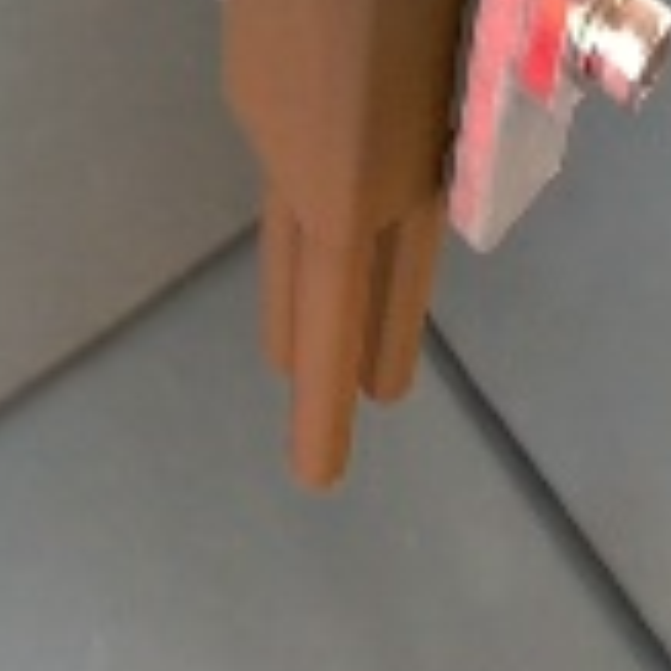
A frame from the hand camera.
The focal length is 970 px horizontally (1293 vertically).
The spot at pixel (x=169, y=630) sits 37.5 centimetres from the camera.
The distance between the lens and the spot at pixel (x=612, y=21) is 10.4 centimetres.
Judging by eye, the spot at pixel (x=101, y=569) is 38.2 centimetres from the camera.
In the real scene, the spot at pixel (x=218, y=372) and the spot at pixel (x=612, y=21) are separated by 33.0 centimetres, point to point.
Along the camera's viewing axis, the spot at pixel (x=218, y=372) is 42.2 centimetres out.
